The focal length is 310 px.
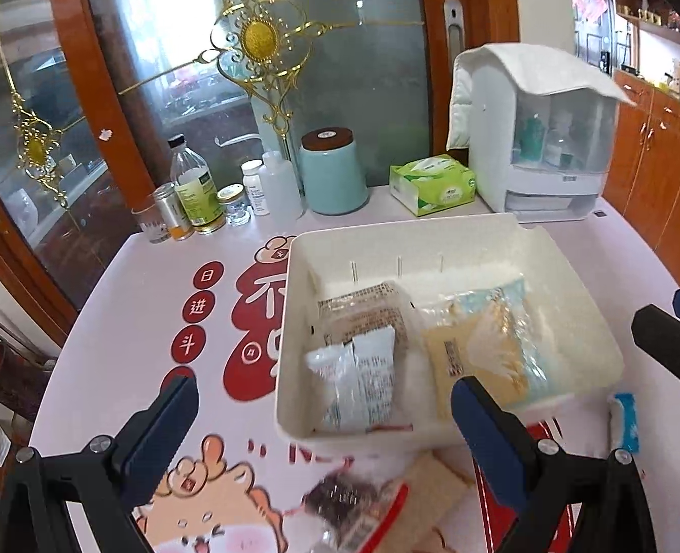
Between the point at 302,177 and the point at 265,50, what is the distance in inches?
9.47

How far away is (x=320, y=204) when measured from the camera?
0.514 m

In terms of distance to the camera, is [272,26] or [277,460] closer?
[277,460]

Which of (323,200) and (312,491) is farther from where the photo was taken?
(323,200)

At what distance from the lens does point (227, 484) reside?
0.234m

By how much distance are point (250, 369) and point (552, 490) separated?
326 millimetres

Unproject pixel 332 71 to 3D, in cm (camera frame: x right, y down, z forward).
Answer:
(-0.7, -35.9, 46.1)

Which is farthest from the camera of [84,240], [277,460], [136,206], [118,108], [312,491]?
[84,240]

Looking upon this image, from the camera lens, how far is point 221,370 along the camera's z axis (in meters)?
0.332

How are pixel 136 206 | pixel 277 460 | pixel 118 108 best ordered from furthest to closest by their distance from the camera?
pixel 136 206 > pixel 118 108 > pixel 277 460

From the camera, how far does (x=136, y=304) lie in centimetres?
43.1

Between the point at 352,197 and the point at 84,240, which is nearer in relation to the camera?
the point at 352,197

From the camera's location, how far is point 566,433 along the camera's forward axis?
22.2 cm

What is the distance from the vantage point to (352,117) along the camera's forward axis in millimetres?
527

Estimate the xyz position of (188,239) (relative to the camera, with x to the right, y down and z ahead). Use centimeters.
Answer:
(-28.9, -7.4, 54.6)

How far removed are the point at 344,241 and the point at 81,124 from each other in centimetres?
64.1

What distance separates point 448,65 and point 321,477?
62.9cm

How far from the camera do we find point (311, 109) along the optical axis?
0.507 m

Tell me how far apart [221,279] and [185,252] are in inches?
5.15

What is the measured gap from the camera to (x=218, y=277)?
0.451 metres

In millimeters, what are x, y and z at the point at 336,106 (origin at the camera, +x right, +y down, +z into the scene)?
(-2, -309, 509)

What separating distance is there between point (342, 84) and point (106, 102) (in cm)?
45.1

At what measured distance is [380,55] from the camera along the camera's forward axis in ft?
1.453
